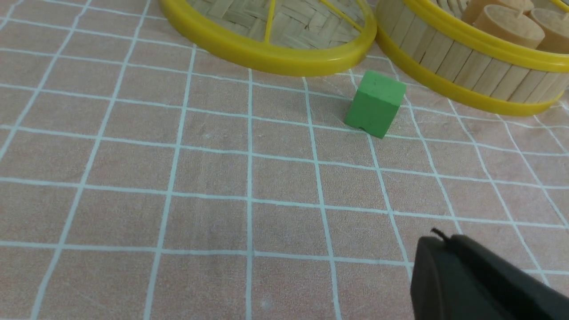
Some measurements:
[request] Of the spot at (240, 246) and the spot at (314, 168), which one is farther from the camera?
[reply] the spot at (314, 168)
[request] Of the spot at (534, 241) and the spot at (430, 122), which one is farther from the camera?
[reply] the spot at (430, 122)
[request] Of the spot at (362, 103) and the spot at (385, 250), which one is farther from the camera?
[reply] the spot at (362, 103)
